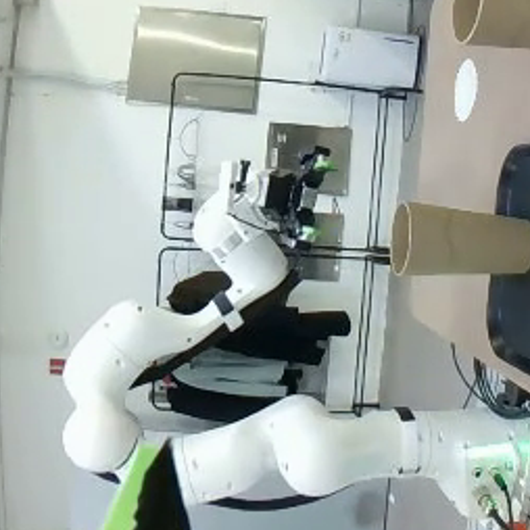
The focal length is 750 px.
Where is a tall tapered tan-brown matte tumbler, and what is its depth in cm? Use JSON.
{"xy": [437, 243], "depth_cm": 81.9}
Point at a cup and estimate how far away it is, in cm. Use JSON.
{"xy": [508, 5], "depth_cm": 63.5}
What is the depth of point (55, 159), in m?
4.531
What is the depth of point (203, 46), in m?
4.566
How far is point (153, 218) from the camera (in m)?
4.624
